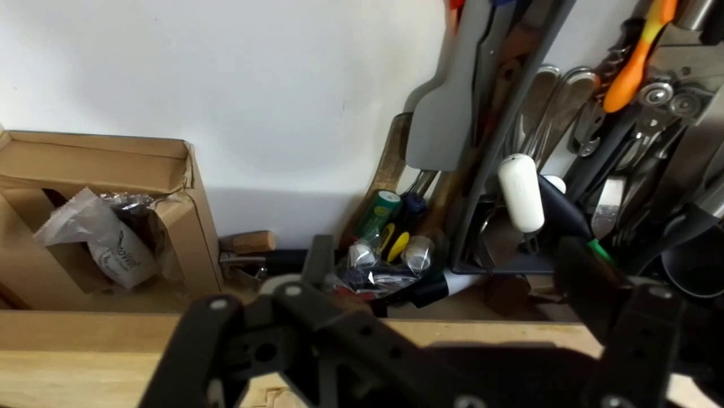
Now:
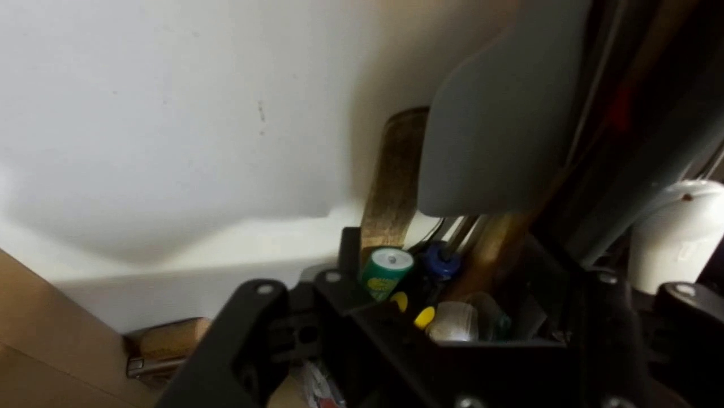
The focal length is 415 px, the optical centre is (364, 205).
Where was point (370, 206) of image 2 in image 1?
[382, 162]
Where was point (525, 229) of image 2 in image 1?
[458, 184]
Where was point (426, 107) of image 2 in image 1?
[412, 113]
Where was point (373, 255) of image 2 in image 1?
[379, 192]
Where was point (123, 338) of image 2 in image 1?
[219, 238]
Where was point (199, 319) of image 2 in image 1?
[268, 231]
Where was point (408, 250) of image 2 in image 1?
[398, 195]
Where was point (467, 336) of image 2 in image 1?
[426, 253]
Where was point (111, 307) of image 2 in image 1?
[224, 213]
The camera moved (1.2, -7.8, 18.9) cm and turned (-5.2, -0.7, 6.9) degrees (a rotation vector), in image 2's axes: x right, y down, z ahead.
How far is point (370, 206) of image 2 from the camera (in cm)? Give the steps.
Same point in image 1: (382, 162)
Lens distortion: small
Without the rotation = (382, 162) rotated by (5.2, 0.7, -6.9) degrees = (380, 121)
Parallax in y = 121 - 206 = -85 px
Pixels from centre = 121 - 205 = -84 px
Depth = (focal length · move down - pixels from centre · move ahead) / parallax = (415 · (-7.8) - (-84) · 18.9) / (-85) = (-3237 - (-1587.6)) / (-85) = -1649.4 / (-85) = 19.4 cm
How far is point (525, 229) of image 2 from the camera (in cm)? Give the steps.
Same point in image 1: (458, 184)
Lens distortion: small
Without the rotation = (458, 184) rotated by (5.2, 0.7, -6.9) degrees = (459, 134)
Parallax in y = 134 - 229 = -95 px
Pixels from centre = 134 - 205 = -71 px
Depth = (focal length · move down - pixels from centre · move ahead) / parallax = (415 · (-7.8) - (-71) · 18.9) / (-95) = (-3237 - (-1341.9)) / (-95) = -1895.1 / (-95) = 19.9 cm
